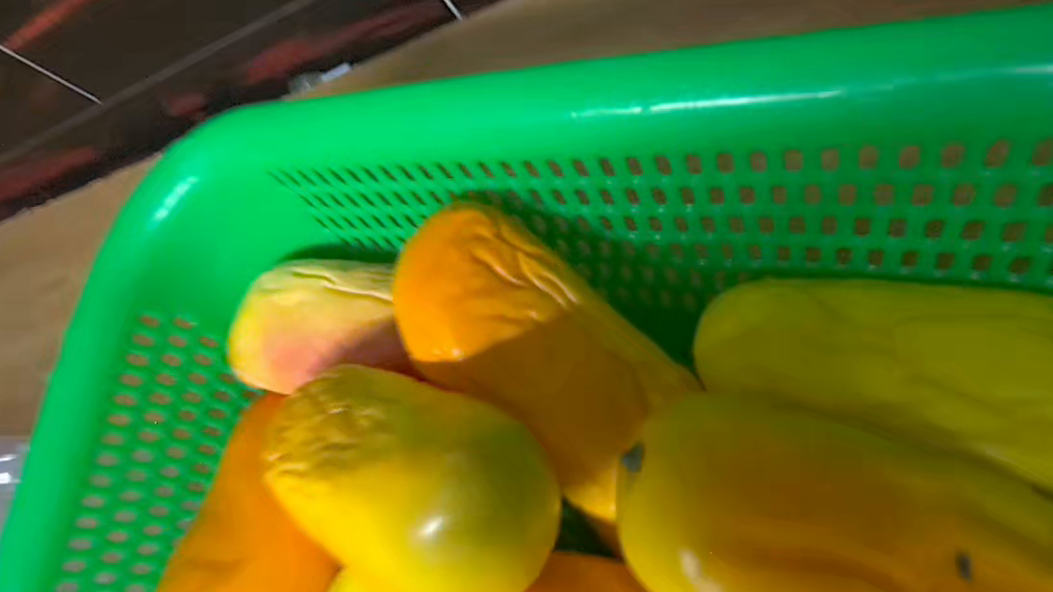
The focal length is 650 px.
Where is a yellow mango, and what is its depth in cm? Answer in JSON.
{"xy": [407, 474], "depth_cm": 14.6}
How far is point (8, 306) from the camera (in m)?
0.47
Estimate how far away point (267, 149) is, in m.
0.22
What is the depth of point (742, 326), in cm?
16.8
